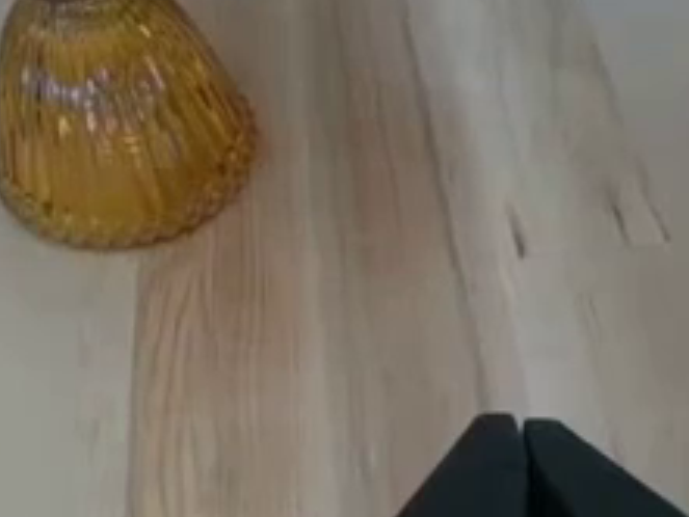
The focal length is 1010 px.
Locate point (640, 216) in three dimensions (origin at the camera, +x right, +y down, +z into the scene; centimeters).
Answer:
(7.4, -1.1, 25.2)

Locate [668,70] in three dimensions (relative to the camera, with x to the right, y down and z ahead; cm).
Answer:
(9.3, -5.4, 28.6)

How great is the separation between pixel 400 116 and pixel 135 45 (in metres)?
0.07

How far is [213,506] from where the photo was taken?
0.683ft

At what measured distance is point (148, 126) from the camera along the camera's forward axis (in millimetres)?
247

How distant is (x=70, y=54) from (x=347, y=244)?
0.08 metres

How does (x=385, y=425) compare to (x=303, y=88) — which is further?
(x=303, y=88)

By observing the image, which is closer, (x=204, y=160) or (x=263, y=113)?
(x=204, y=160)

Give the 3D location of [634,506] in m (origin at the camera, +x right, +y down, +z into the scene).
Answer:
(0.024, 0.020, 0.081)

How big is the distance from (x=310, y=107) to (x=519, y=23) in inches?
2.77

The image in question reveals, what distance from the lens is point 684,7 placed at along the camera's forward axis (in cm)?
30.4

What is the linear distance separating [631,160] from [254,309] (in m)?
0.11

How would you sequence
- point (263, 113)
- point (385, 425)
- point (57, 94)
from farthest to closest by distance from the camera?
point (263, 113) → point (57, 94) → point (385, 425)

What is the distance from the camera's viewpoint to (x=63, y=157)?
0.803ft

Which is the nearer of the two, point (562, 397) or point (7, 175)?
point (562, 397)

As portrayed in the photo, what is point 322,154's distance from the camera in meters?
0.27

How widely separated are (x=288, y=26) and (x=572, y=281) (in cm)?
12.3

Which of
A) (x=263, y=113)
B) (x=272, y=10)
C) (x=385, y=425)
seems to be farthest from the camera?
(x=272, y=10)

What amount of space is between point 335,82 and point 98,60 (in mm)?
74

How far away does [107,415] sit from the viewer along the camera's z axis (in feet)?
0.73

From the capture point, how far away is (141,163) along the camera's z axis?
24.7 centimetres

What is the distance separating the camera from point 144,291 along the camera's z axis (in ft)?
0.81

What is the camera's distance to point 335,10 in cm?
31.1
